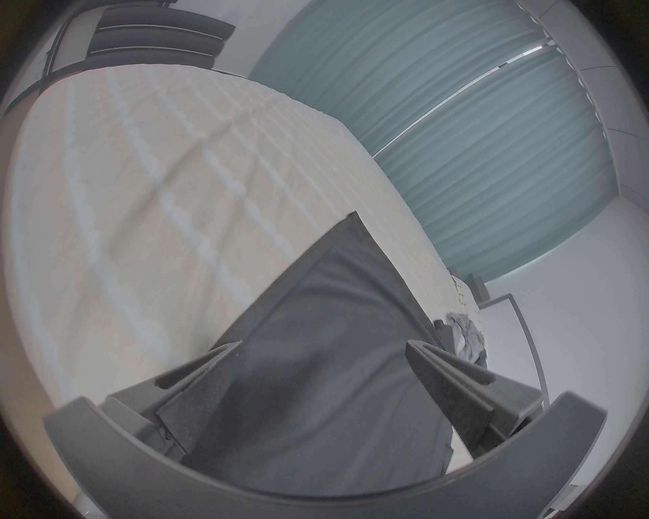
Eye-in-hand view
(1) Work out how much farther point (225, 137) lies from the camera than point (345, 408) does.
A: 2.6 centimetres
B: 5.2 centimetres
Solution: B
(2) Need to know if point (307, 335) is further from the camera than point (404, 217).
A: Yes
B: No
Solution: B
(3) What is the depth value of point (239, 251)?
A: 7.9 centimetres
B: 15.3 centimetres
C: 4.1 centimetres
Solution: B
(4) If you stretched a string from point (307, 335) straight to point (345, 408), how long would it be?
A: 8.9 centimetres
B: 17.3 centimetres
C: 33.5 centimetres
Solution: A
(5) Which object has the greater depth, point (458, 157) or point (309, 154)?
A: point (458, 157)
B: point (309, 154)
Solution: A
